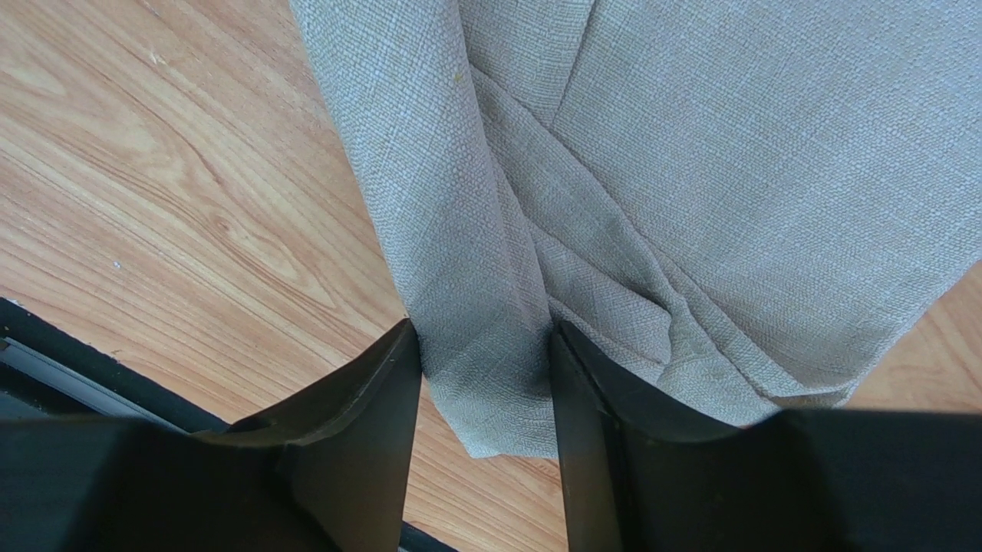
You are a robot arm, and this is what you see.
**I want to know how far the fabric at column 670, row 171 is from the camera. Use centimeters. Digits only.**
13.6

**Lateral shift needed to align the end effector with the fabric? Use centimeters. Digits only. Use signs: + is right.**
5.1

